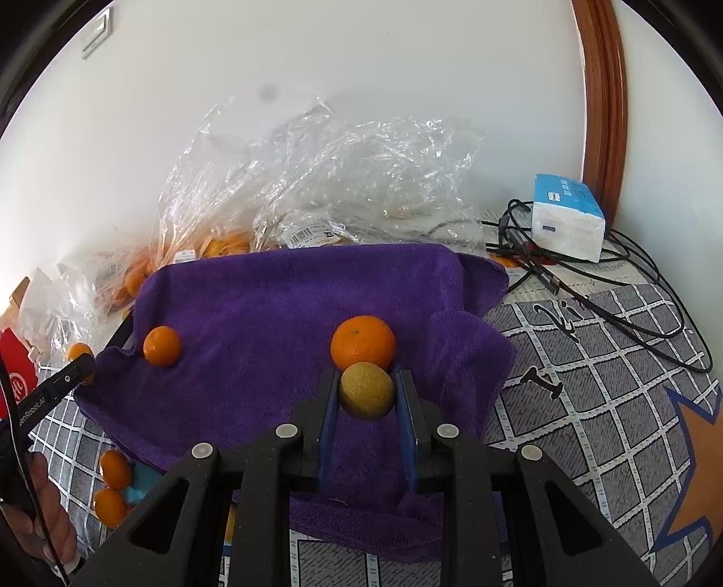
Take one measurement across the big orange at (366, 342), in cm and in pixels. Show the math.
Physical size ≈ 4.0 cm
Edge pixels: (330, 343), (395, 342)
Size in the image = √((395 - 330)² + (343 - 342)²) = 65 px
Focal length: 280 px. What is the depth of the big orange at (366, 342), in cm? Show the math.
Depth = focal length · physical size / size in the image = 280 · 4.0 / 65 = 17.2 cm
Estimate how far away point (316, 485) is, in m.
0.062
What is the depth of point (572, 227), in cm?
22.8
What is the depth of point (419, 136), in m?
0.230
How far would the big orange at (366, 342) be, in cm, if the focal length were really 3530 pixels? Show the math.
Depth = focal length · physical size / size in the image = 3530 · 4.0 / 65 = 217.2 cm
